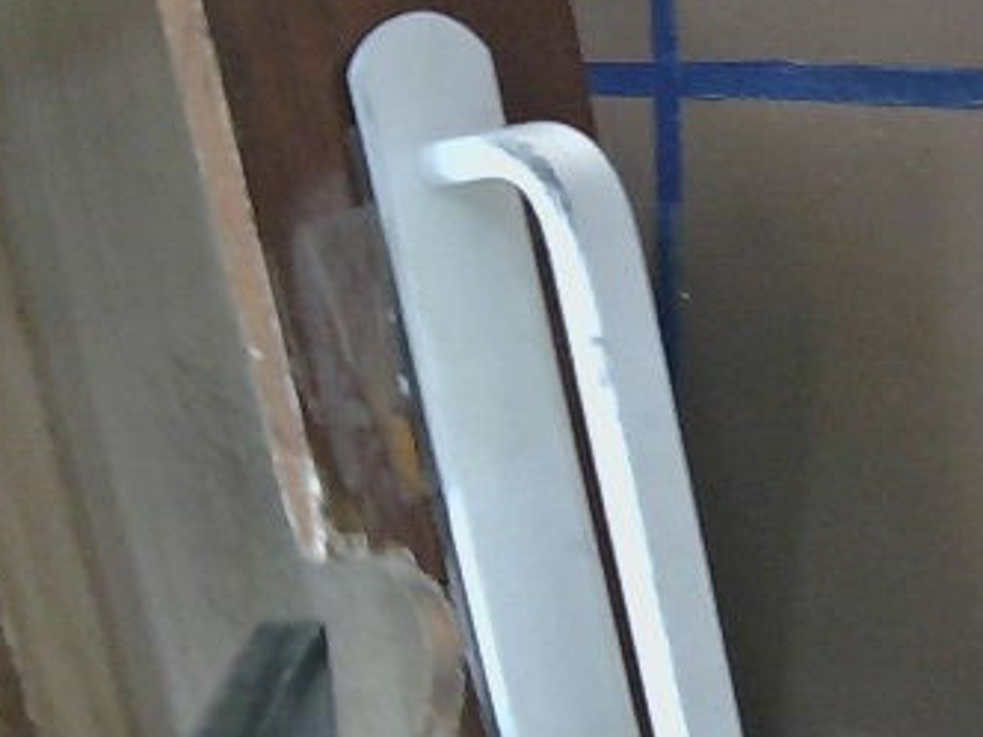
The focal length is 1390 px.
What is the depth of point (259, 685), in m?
0.128
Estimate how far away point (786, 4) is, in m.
0.355
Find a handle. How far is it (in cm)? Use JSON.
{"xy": [448, 158], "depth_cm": 21.5}
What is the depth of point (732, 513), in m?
0.410
